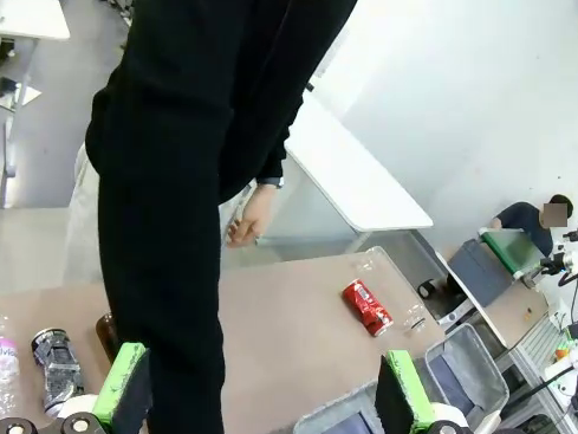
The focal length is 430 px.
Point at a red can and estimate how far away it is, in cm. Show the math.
Location: (369, 308)
Edge pixels: (348, 284), (384, 330)
Size in the image = √((384 - 348)² + (330 - 284)²) = 58 px
True size ≈ 12.8 cm
Depth = focal length × true size / size in the image = 430 × 12.8 / 58 = 94.9 cm
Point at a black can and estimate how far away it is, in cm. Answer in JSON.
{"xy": [57, 356], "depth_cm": 49.0}
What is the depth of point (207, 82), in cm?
35.6
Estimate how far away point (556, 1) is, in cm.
215.0
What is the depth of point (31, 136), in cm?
219.3
